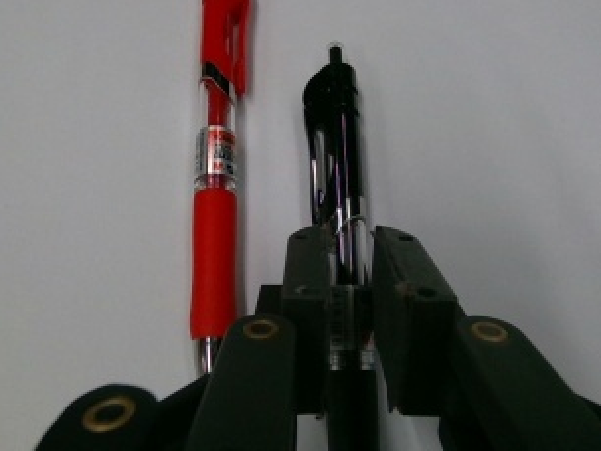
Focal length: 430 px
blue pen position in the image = not visible
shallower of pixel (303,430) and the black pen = pixel (303,430)
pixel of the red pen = (216,190)
